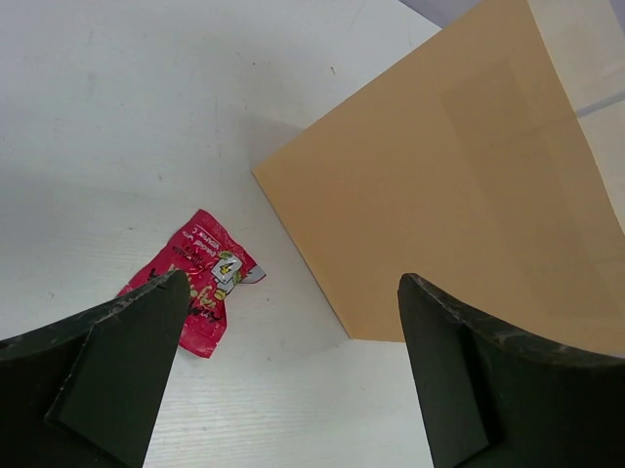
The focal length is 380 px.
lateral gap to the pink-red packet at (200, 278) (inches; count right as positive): -3.4
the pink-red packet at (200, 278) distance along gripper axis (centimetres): 10.0
